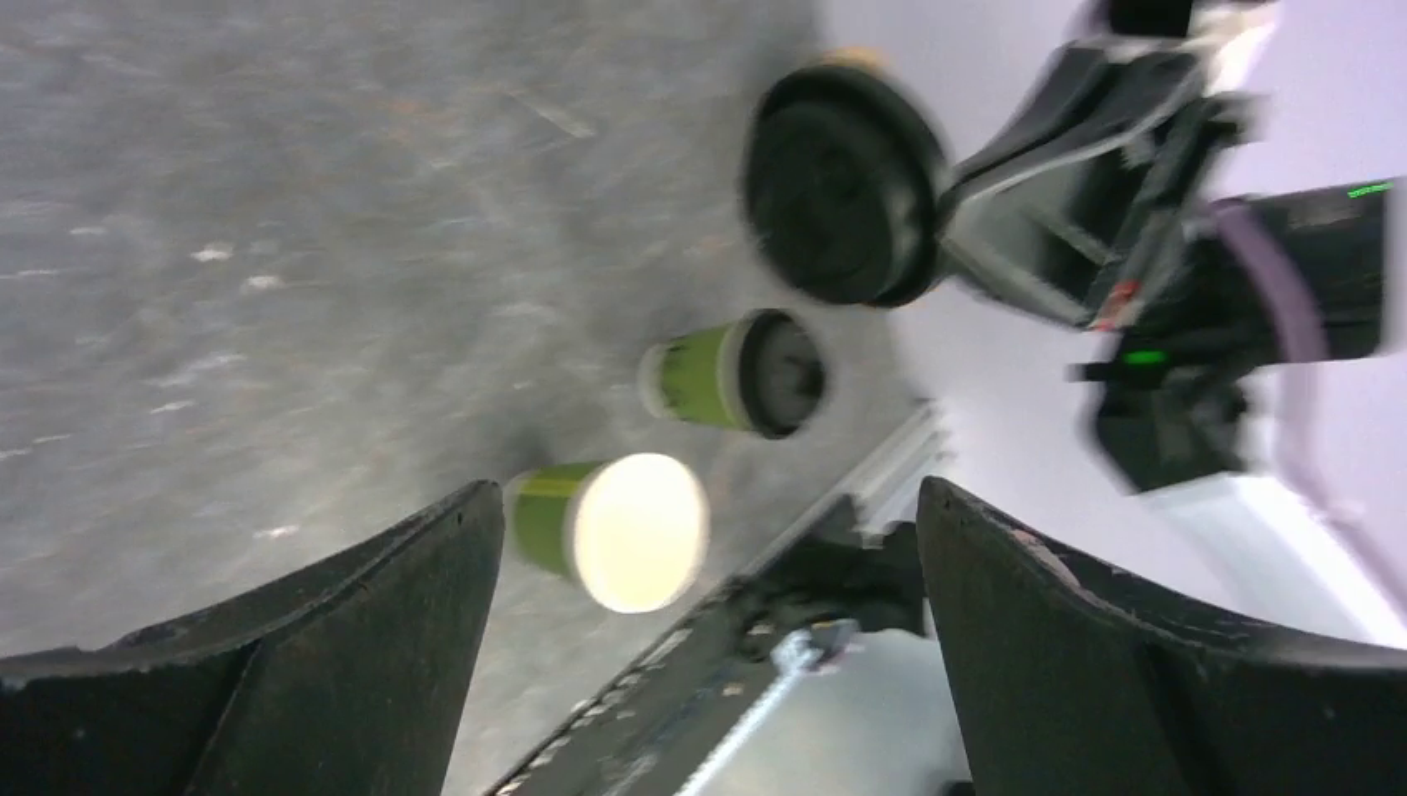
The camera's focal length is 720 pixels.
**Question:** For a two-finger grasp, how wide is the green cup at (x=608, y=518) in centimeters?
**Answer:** 8.3cm.

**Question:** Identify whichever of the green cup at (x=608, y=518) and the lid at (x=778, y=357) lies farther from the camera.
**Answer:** The lid.

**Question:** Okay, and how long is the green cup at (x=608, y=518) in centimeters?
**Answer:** 11.8cm.

